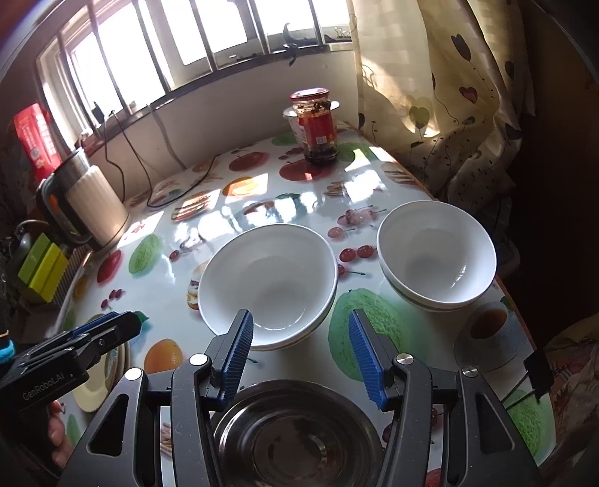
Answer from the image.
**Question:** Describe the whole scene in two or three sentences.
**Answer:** A gripper with blue-lined fingers reaches over a table covered in food and fruit pictures, with two white bowls and a shiny metal bowl on it. A jar with a red lid stands towards the back, and an electric kettle is on the left. Sunlight comes in through a barred window beside a printed curtain.

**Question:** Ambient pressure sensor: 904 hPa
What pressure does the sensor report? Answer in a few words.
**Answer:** 904 hPa

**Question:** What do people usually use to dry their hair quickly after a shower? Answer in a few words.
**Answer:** A hair dryer

**Question:** Let me know whether the small bowl seen at [436, 255] is farther from the camera than 420 millimeters.
**Answer:** no

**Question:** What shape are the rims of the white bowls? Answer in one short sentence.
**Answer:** The rims of the white bowls are round.

**Question:** Tell me the distance from the viewpoint to the curtain seen at [449, 112]. I need it in millimetres. Leave out the unit.
**Answer:** 353

**Question:** What is the depth value of the large bowl seen at [268, 285] (millimetres)? Leave out the unit.
**Answer:** 204

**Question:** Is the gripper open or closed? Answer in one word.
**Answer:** Open

